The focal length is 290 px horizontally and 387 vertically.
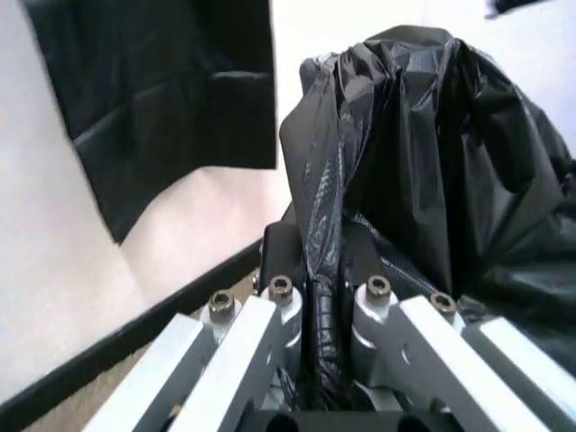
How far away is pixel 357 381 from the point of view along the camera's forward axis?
0.09 m

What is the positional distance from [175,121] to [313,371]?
396 millimetres

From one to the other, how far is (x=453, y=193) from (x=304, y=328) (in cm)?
9.8

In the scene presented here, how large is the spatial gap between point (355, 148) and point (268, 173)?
0.47 meters

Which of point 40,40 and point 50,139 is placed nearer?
point 40,40

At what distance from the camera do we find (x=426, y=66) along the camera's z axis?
0.450 feet

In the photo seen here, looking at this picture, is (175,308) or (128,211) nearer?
(128,211)

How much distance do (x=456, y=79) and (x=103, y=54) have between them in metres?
0.34

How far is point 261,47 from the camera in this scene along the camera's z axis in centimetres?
39.8

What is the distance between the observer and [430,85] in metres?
0.14

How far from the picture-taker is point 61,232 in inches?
15.17

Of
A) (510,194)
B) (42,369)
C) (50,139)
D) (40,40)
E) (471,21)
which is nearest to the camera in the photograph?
(510,194)

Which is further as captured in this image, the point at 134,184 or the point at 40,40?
the point at 134,184

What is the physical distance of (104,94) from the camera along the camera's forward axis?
0.33 m

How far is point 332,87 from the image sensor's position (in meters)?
0.12

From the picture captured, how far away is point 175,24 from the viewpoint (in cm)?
37.6

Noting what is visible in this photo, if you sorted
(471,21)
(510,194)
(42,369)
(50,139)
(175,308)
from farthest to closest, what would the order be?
(471,21) → (175,308) → (42,369) → (50,139) → (510,194)

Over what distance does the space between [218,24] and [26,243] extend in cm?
32.4

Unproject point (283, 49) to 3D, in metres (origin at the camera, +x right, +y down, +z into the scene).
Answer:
(-0.004, -0.219, 0.500)

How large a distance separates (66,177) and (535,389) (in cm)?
45.8

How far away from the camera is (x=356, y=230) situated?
4.50 inches

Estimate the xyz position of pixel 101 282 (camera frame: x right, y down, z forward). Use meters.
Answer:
(-0.285, 0.073, 0.444)

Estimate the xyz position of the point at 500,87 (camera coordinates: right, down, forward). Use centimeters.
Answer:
(10.1, -4.6, 13.6)
